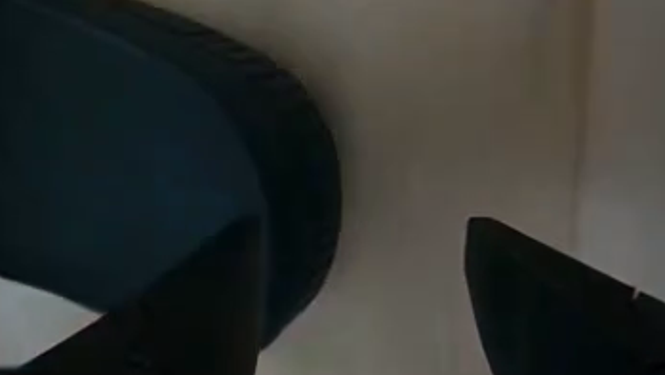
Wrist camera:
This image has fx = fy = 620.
The spot at pixel (218,212) appears at a camera distance of 0.136 m.
In camera coordinates, the spot at pixel (627,202) has a depth of 0.131 m.
Of the spot at pixel (393,254) and the spot at pixel (303,132), the camera is farther from the spot at pixel (393,254).
Looking through the camera, the spot at pixel (397,139) is about 0.145 m away.
The spot at pixel (296,33) appears at a camera distance of 0.145 m.
Straight-line distance, the spot at pixel (627,202) to the spot at pixel (454,351): 0.057 m.
The spot at pixel (454,351) is at a depth of 0.161 m.
